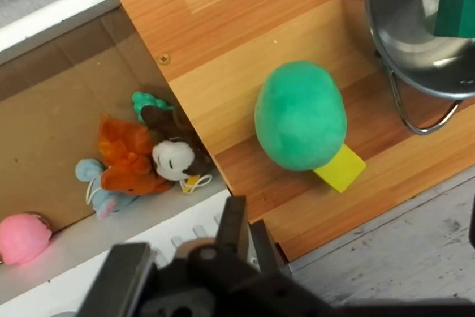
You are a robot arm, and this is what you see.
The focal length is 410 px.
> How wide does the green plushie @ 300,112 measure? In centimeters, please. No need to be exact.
6 centimeters
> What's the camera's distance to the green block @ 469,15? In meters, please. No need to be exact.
0.26 meters
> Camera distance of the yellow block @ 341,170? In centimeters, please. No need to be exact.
29 centimeters
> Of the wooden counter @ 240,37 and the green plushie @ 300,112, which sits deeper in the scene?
the wooden counter
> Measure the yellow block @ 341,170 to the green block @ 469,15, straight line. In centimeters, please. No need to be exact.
13 centimeters
